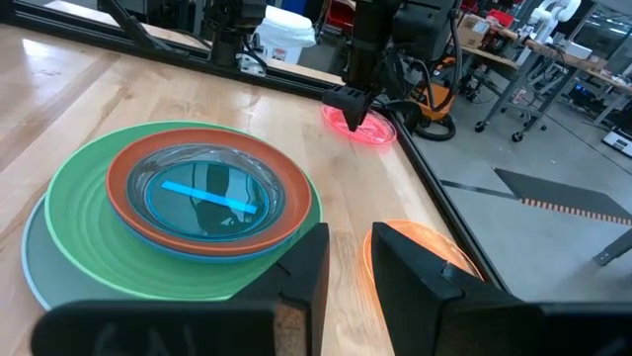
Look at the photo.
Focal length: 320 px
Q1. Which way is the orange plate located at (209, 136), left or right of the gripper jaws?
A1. My answer: left.

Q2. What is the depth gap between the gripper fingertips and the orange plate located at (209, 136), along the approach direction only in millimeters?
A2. Roughly 280 millimeters.

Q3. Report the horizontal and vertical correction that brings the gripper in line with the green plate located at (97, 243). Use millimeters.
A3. Go 196 millimeters to the left and 87 millimeters down.

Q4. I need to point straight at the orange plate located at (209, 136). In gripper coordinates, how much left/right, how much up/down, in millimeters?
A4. To line the gripper up with the orange plate located at (209, 136) in its own frame, it should move 141 millimeters to the left and 30 millimeters down.

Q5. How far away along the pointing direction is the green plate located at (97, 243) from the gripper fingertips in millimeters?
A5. The green plate located at (97, 243): 133 millimeters.

